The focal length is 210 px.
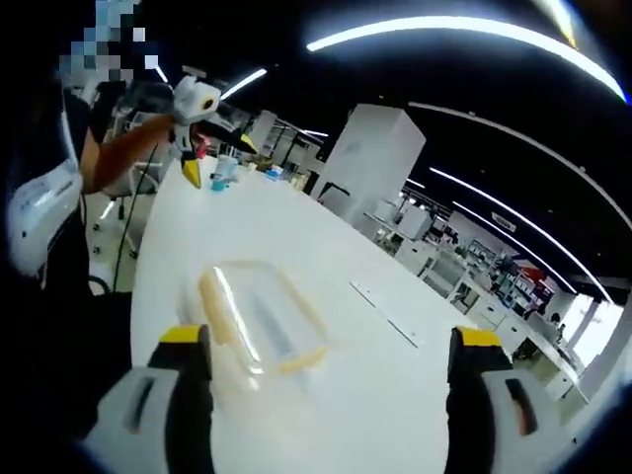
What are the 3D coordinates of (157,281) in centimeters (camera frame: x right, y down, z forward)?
(-29.0, 7.2, 26.4)

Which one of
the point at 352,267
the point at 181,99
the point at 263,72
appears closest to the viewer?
the point at 181,99

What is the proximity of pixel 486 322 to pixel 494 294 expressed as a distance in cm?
103.7

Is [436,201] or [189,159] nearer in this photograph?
[189,159]

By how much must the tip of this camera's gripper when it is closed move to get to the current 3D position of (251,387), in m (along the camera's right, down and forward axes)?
(-0.109, 0.135, 0.078)

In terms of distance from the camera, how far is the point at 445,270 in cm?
210.2

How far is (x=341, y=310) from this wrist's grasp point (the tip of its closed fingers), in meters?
0.367

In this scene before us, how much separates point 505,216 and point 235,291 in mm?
7080

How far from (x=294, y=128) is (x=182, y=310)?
262.82 inches

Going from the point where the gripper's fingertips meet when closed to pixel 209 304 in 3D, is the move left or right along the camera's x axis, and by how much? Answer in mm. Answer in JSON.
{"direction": "left", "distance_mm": 153}

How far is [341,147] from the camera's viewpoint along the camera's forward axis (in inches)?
139.05

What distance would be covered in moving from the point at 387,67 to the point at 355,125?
138.7 cm

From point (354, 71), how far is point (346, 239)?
10.049 ft

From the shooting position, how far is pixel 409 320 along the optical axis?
22.55 inches

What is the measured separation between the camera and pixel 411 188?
621.3cm

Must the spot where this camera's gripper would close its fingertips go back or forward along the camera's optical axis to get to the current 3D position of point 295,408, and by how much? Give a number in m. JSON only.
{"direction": "forward", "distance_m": 0.077}

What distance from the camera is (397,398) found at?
276 mm

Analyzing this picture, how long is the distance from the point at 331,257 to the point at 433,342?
46.0cm

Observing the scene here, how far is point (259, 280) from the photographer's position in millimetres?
432

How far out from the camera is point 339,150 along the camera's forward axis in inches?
140.25

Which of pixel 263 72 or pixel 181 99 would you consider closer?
pixel 181 99

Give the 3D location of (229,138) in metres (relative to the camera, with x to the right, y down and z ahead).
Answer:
(-0.189, -0.197, 0.339)

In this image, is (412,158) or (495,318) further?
(412,158)

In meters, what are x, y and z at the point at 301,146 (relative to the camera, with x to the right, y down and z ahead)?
(-0.784, -2.917, 6.005)

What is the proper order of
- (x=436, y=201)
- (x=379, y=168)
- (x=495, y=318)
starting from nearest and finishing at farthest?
(x=495, y=318), (x=379, y=168), (x=436, y=201)

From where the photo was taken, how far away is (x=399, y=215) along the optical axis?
302.9 centimetres

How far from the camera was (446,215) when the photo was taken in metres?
5.986
